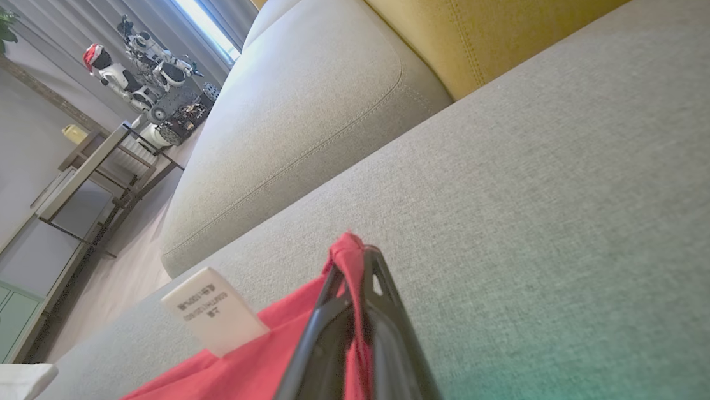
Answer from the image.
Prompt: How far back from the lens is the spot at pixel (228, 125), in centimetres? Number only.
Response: 65.1

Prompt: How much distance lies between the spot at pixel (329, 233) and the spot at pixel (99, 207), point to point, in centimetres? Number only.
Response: 284.8

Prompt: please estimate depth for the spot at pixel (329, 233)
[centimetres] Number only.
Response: 22.0

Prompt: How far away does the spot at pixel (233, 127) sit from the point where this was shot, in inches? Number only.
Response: 24.4

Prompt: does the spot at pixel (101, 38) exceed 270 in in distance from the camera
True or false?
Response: False

